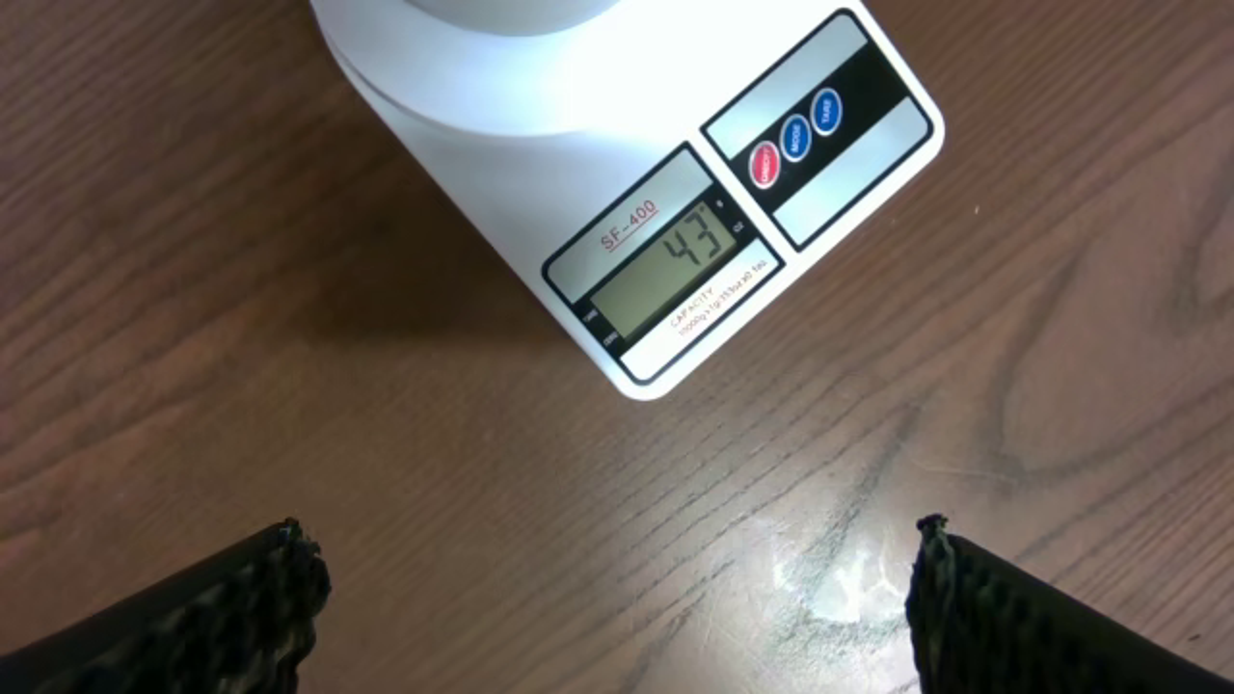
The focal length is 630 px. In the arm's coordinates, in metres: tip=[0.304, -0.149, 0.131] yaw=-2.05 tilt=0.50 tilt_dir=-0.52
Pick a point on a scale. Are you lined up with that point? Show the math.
Scale: at (563, 193)
Going straight down, the gripper lands at: (611, 453)
Error right in the image ≈ -0.017 m
Error up in the image ≈ 0.091 m
Image right, in the arm's axes = (cos(yaw), sin(yaw)) = (cos(-2.05), sin(-2.05)) = (-0.461, -0.887)
Image up, in the arm's axes = (-sin(yaw), cos(yaw)) = (0.887, -0.461)
Move = error right · image right + error up · image up = -0.017 · (-0.461, -0.887) + 0.091 · (0.887, -0.461) = (0.089, -0.027) m
Goal = tip + move = (0.304, -0.149) + (0.089, -0.027) = (0.393, -0.176) m
Length of the move = √(0.089² + (-0.027)²) = 0.093 m
Lined up (within 0.02 m)? 0.093 ≥ 0.02, so no
